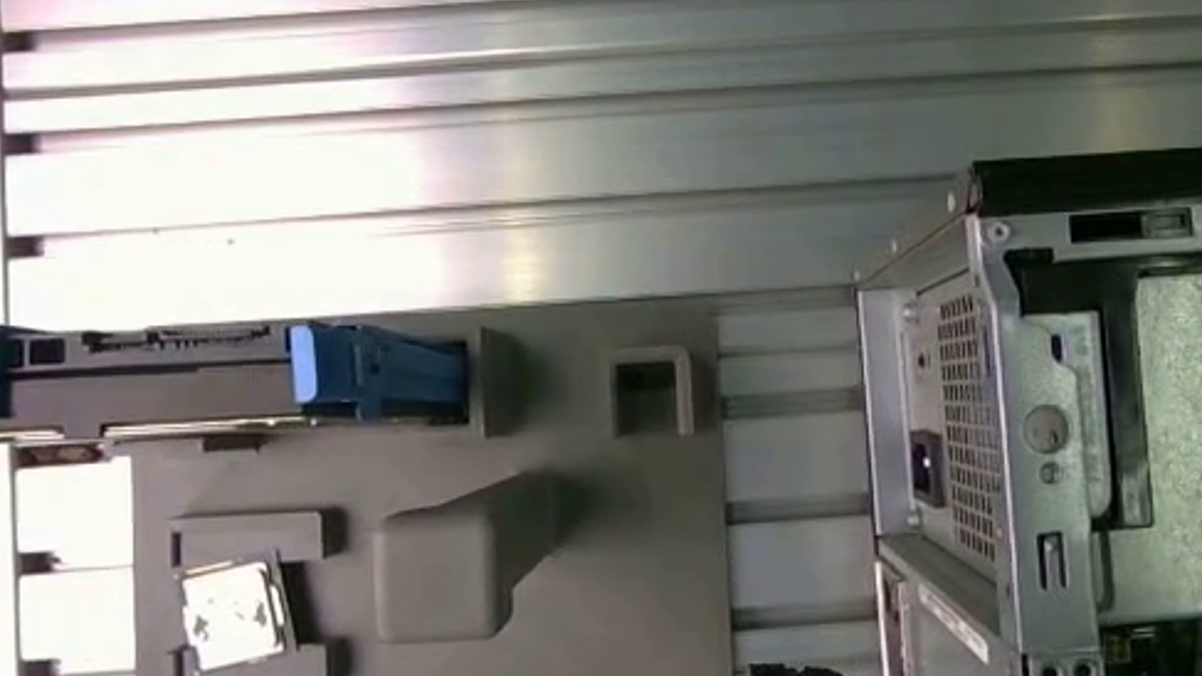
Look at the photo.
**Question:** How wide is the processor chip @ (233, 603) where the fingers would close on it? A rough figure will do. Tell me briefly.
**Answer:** The processor chip @ (233, 603) is roughly 4 centimeters across.

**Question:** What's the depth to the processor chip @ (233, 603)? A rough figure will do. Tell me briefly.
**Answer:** The z-distance from the camera to the processor chip @ (233, 603) is 34 centimeters.

